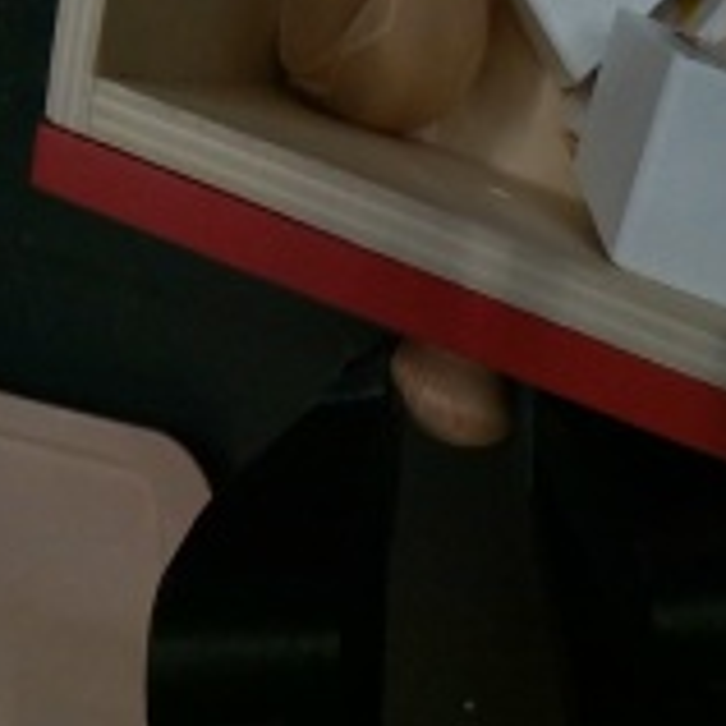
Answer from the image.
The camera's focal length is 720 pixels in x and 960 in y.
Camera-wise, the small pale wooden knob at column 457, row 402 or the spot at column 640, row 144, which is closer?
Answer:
The spot at column 640, row 144 is closer.
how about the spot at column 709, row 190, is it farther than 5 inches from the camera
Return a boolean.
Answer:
false
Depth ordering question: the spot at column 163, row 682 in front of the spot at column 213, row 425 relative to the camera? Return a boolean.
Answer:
true
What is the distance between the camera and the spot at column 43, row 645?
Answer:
7.0 inches or so.
